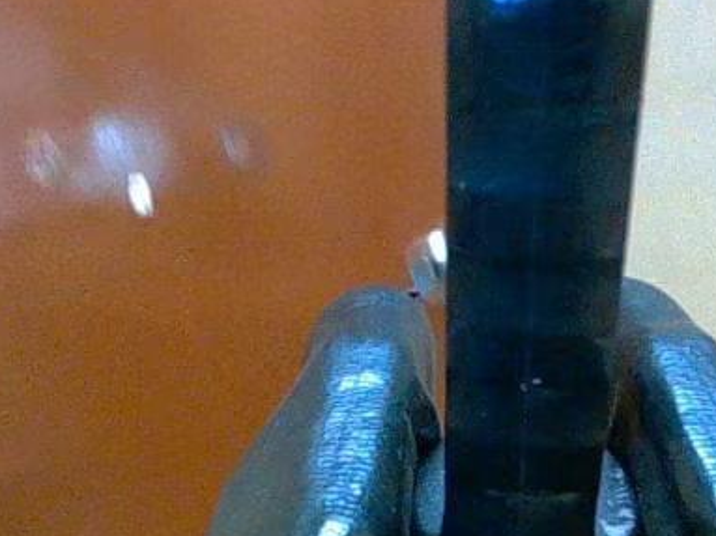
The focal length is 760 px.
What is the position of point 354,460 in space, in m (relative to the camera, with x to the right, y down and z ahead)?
(0.000, 0.016, 0.062)

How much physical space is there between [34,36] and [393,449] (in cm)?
92.2

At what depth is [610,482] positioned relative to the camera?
69mm

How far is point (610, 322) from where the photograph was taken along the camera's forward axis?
0.192ft

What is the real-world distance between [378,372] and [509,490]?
0.052ft

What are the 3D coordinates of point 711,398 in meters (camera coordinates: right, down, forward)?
(0.032, 0.012, 0.065)

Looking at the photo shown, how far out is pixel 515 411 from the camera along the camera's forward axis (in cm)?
6.1

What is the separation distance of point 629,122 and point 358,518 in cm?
3.7

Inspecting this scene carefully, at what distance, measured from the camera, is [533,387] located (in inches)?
2.36

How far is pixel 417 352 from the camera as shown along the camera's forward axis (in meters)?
0.075

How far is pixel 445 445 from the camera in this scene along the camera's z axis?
66 mm

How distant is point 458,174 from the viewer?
0.060 metres

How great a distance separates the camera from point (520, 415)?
0.200ft

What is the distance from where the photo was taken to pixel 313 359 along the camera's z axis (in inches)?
2.89

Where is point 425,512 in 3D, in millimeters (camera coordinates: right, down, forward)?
(6, 22, 69)
